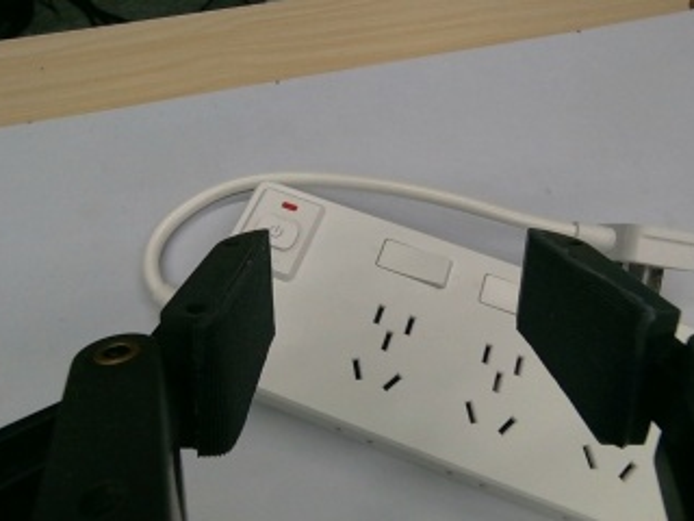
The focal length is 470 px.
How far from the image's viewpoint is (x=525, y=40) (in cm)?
29.3

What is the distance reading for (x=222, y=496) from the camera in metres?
0.176

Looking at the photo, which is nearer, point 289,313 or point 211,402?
point 211,402

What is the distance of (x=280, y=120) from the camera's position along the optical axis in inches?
10.17

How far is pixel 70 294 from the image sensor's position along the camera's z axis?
0.691ft

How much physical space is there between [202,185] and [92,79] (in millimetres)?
128

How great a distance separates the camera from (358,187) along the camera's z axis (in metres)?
0.220

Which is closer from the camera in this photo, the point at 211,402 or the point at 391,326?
the point at 211,402

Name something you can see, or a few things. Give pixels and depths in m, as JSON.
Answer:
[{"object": "white power strip", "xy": [428, 359], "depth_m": 0.177}]

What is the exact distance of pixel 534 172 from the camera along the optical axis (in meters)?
0.246

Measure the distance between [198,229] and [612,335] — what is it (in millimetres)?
190

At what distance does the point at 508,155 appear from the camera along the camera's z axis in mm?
251

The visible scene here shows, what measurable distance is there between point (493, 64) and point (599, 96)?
66 millimetres

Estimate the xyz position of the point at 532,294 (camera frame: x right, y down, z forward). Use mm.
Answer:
(40, 7, 99)

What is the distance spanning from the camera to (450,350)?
0.585ft

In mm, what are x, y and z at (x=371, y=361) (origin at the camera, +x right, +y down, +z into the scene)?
(9, 38, 176)

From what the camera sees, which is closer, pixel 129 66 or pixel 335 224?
pixel 335 224
